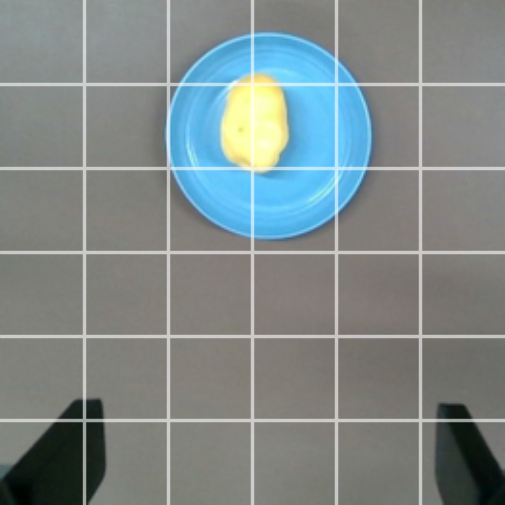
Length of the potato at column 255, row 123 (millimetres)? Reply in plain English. Roughly 90 millimetres.
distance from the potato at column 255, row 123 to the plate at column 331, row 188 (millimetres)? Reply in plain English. I get 106 millimetres.
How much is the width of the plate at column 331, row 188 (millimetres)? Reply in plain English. Somewhere near 200 millimetres.
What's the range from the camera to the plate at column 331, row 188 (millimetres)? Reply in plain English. Its depth is about 568 millimetres.
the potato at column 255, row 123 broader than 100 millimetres no
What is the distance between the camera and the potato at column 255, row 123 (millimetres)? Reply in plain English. The depth is 512 millimetres.
